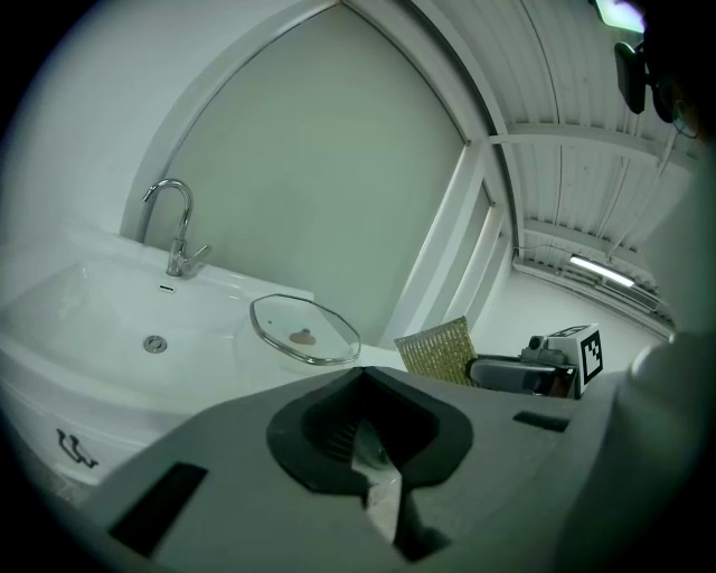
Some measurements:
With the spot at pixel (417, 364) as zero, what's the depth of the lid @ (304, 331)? about 27.2 centimeters
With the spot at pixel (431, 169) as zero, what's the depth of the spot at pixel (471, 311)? about 146.7 centimeters
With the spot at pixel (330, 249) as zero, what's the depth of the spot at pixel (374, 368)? about -79.2 centimeters
